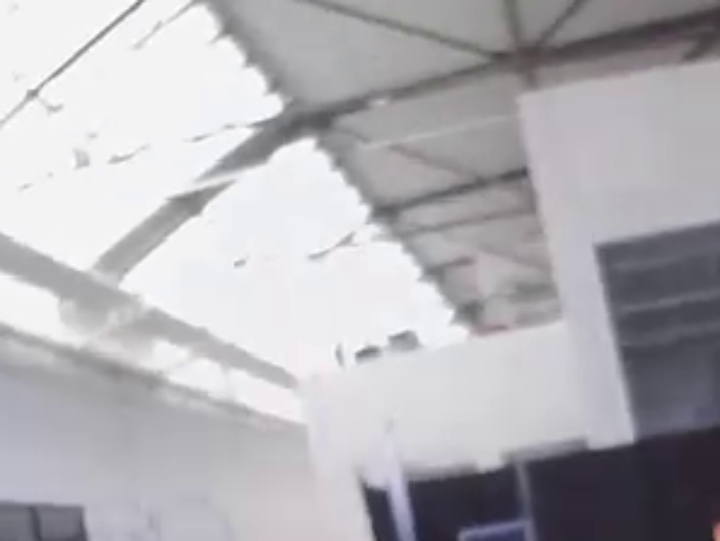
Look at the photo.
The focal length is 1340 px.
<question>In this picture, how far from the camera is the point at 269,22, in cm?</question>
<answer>It's about 586.4cm away.</answer>
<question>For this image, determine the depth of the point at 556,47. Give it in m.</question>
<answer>Maybe 6.378m.</answer>
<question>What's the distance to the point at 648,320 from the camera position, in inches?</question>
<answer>Roughly 255.5in from the viewpoint.</answer>
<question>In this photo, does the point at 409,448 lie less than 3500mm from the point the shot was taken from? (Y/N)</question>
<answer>N.</answer>
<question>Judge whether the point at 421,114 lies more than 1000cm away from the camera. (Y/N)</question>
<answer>N.</answer>
